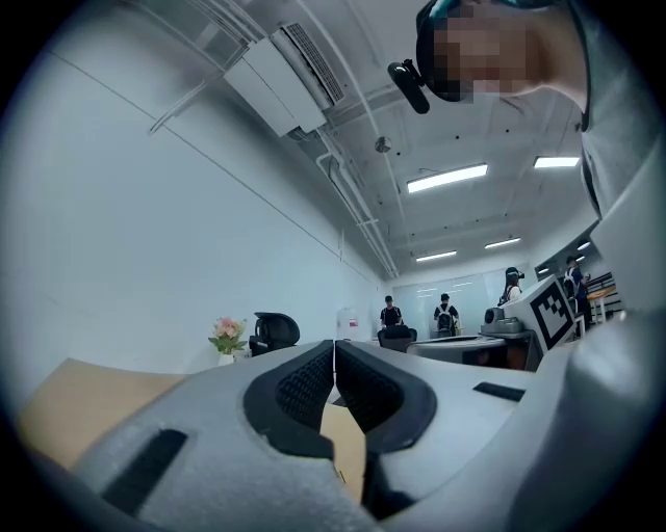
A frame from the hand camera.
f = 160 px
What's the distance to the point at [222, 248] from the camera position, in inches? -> About 37.0 in.
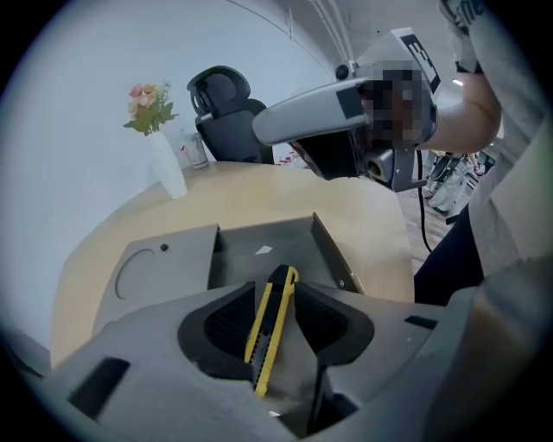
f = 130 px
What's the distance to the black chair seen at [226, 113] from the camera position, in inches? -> About 15.5 in.
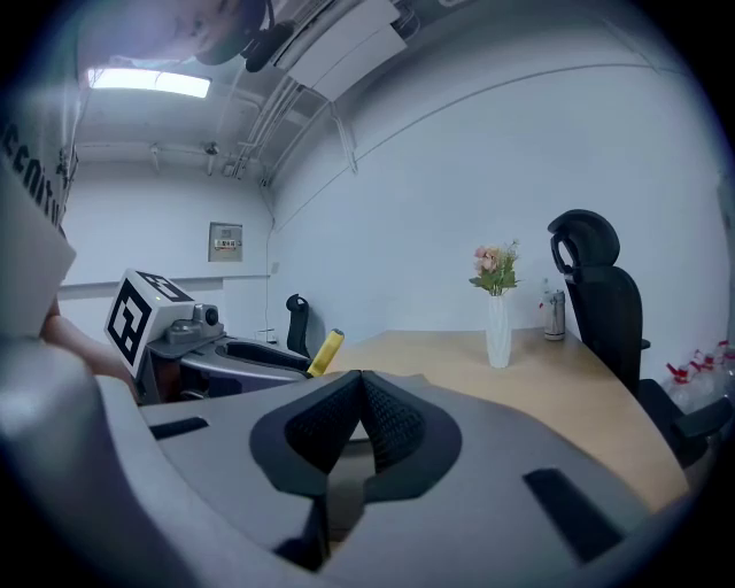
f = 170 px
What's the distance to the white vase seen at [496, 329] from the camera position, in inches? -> About 16.0 in.
